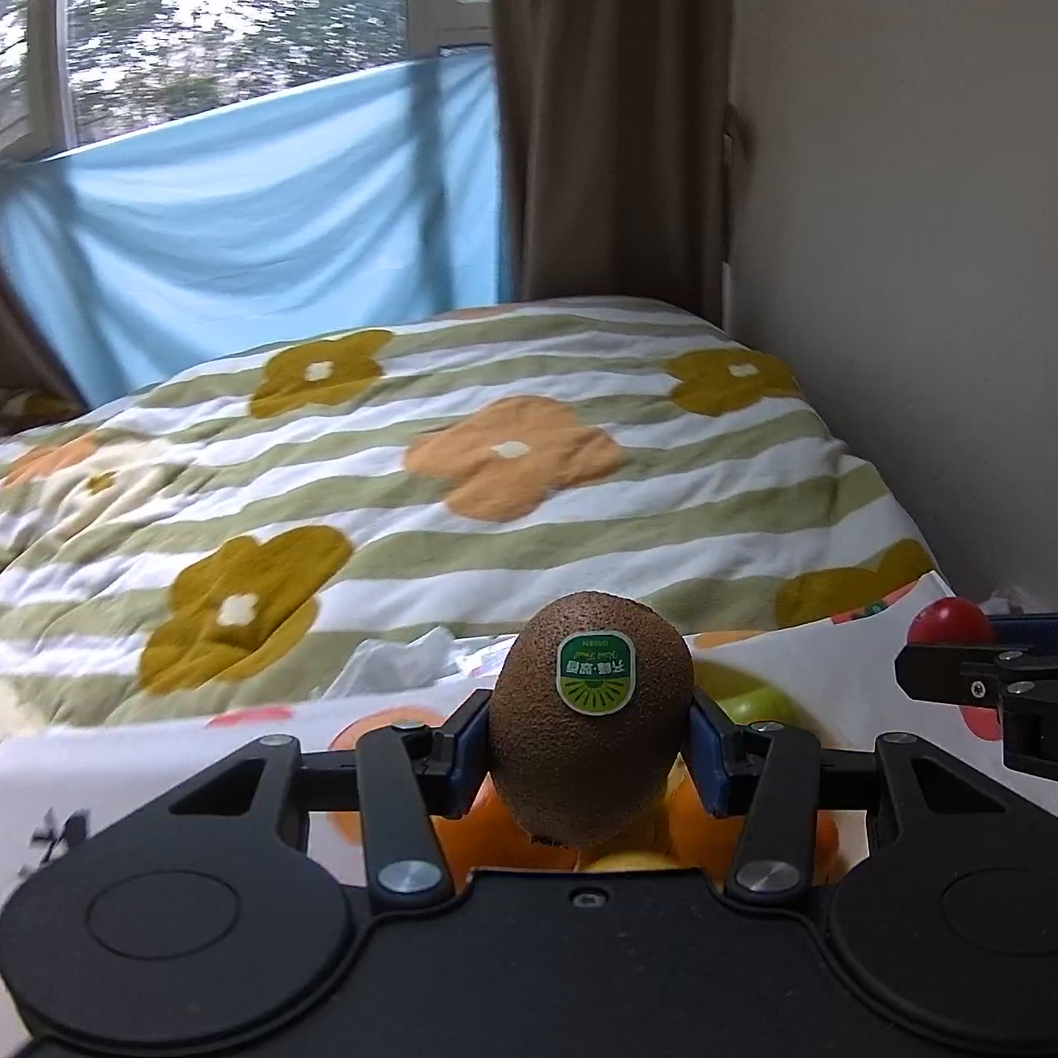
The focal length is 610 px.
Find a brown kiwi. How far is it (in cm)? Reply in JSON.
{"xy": [574, 776], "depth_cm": 12.2}
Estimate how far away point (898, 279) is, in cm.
81.4
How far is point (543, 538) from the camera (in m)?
0.708
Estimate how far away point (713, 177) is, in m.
1.131
